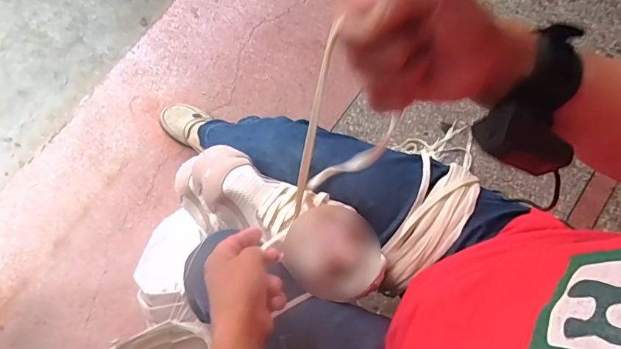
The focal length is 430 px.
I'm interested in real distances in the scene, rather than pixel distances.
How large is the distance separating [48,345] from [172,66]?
66.5cm

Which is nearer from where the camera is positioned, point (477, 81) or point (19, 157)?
point (477, 81)

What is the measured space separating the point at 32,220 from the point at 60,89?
1.102 ft

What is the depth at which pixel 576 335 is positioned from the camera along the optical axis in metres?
0.23

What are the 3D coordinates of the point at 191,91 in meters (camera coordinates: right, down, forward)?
(-0.283, -0.197, 1.020)

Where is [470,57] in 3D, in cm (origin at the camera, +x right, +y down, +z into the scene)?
(10.0, -7.3, 26.8)

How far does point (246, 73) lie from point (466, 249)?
0.73m

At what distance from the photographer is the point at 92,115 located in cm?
101.5

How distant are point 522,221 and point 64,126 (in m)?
1.01

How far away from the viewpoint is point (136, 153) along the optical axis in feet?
3.22

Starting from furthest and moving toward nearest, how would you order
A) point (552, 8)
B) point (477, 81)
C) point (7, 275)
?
point (552, 8) > point (7, 275) > point (477, 81)

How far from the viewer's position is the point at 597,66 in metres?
0.29

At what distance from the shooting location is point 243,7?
1.09 metres

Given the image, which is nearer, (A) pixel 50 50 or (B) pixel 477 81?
(B) pixel 477 81

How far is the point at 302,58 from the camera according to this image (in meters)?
1.04

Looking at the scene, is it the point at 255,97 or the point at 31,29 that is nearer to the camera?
the point at 255,97

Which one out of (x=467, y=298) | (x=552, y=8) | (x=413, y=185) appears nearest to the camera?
(x=467, y=298)

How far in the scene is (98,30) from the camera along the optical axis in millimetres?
1114

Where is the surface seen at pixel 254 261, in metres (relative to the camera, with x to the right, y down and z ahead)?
(-0.050, 0.078, 0.384)

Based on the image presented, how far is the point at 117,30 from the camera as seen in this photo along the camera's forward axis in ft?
3.63

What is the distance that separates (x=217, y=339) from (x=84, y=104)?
894 mm

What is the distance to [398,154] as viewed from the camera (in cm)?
53.2

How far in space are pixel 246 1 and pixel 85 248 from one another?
0.70 metres
